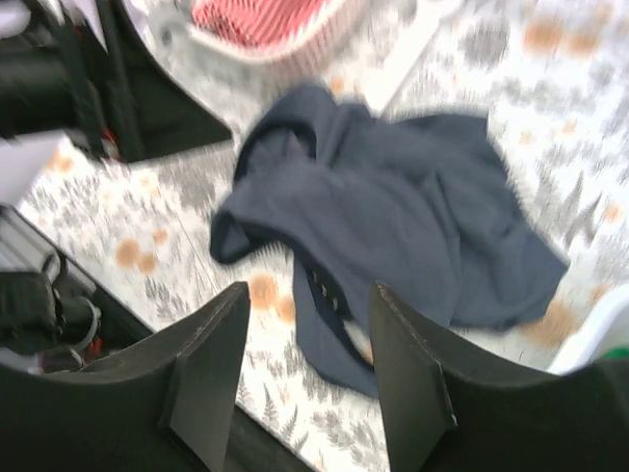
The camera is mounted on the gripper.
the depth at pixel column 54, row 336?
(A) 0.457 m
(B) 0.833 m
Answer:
(A) 0.457 m
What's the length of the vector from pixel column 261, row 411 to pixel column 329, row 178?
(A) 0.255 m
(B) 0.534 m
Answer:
(A) 0.255 m
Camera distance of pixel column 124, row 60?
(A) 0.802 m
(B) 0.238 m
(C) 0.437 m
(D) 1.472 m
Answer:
(B) 0.238 m
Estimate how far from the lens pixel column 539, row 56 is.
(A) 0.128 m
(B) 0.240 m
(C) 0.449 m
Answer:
(C) 0.449 m
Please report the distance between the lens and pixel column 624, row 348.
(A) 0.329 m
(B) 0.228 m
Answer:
(A) 0.329 m
